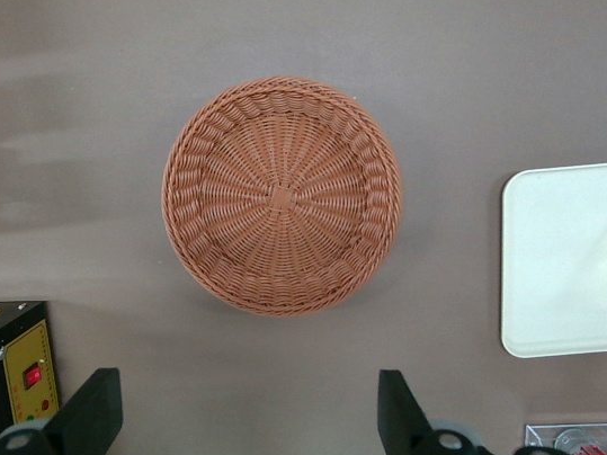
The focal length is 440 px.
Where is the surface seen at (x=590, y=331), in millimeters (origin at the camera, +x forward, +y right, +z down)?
(628, 406, 148)

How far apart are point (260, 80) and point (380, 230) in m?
0.230

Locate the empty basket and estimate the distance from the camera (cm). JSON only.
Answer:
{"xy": [280, 195], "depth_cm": 57.4}

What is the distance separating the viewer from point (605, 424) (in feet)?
2.150

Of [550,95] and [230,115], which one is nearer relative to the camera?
[230,115]

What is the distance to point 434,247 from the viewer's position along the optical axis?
605 mm

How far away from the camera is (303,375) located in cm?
63.6

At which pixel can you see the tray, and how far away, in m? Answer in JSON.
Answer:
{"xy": [553, 264], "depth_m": 0.610}

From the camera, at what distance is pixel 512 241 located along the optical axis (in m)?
0.603

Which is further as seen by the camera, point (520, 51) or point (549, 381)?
point (549, 381)

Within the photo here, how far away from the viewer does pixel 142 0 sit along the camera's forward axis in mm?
542

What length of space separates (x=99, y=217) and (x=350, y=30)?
1.359 ft

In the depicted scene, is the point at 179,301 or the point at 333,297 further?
the point at 179,301

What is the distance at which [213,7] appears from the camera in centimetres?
54.5

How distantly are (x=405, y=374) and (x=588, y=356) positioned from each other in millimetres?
261

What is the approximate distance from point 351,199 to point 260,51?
0.730 feet

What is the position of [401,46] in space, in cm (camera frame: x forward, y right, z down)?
(55.8, 12.3, -22.7)

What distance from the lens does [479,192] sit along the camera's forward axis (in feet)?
1.944

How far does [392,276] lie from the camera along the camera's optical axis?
2.006 ft
